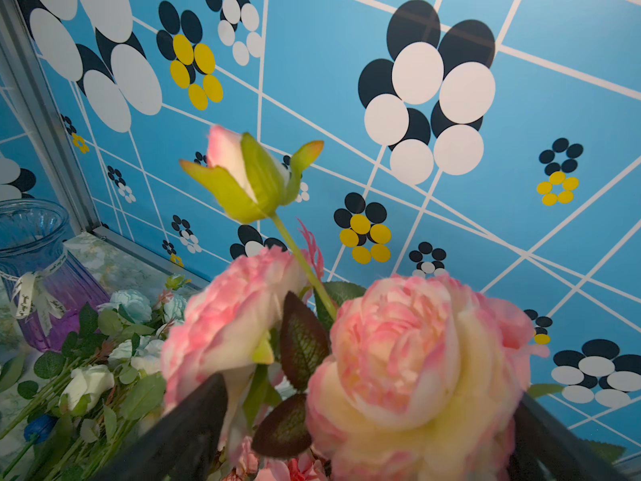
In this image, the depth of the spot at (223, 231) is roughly 545 mm.
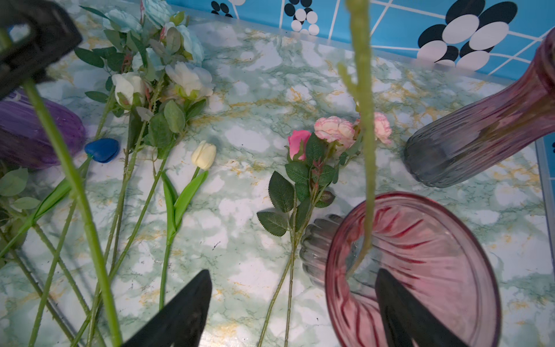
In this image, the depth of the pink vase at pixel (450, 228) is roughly 124 mm.
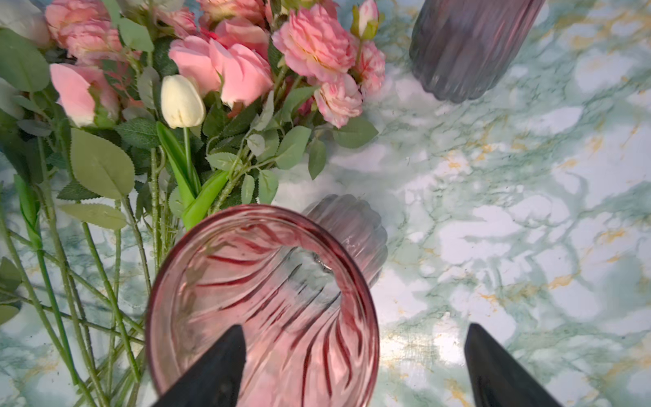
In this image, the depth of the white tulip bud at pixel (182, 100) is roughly 250 mm.
